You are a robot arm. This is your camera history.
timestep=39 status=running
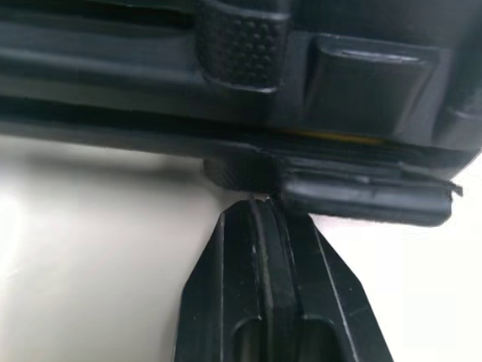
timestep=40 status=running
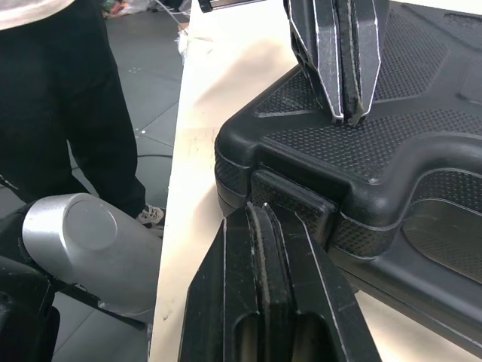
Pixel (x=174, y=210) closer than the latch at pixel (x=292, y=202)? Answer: No.
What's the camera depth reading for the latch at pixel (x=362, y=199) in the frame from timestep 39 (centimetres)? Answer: 5.9 centimetres.
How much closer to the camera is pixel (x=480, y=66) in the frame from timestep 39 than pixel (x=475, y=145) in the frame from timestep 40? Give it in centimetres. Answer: 4.0 centimetres.
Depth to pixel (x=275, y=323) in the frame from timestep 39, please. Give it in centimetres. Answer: 5.6 centimetres.
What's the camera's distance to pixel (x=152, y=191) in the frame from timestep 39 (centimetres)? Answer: 9.2 centimetres.
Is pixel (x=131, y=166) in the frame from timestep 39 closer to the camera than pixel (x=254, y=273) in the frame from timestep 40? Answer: No.
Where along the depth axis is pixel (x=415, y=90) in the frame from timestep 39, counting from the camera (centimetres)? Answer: 5.2 centimetres.
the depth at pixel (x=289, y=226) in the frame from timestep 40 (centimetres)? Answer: 7.5 centimetres.
